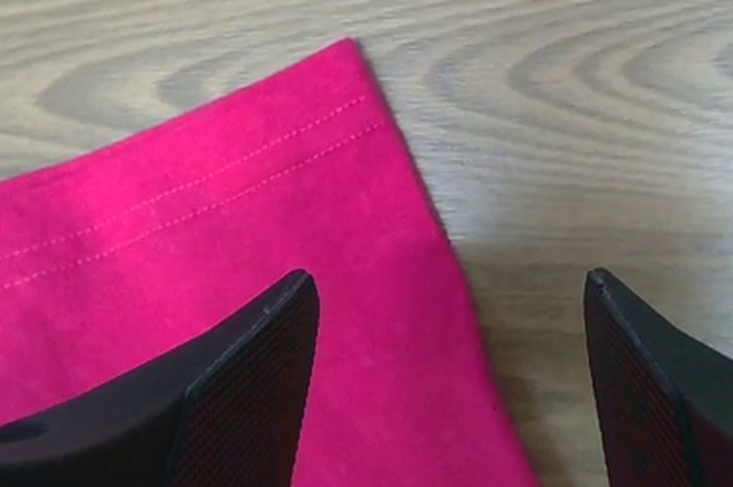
tool tip to the pink cloth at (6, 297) along axis: 0.8 inches.
hand lateral shift for the pink cloth: Left by 4.4 inches.
